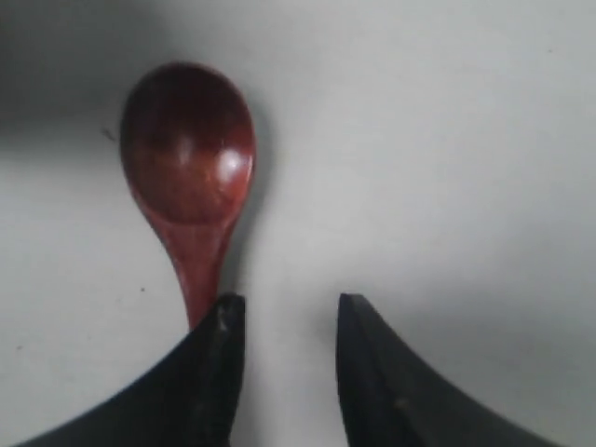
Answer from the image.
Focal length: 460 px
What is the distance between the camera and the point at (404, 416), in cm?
~6.6 centimeters
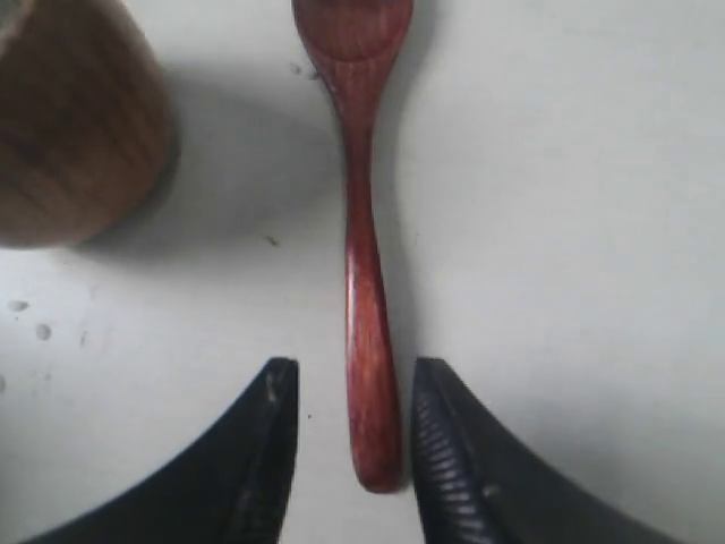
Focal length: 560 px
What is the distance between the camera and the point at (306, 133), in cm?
~18.8 centimeters
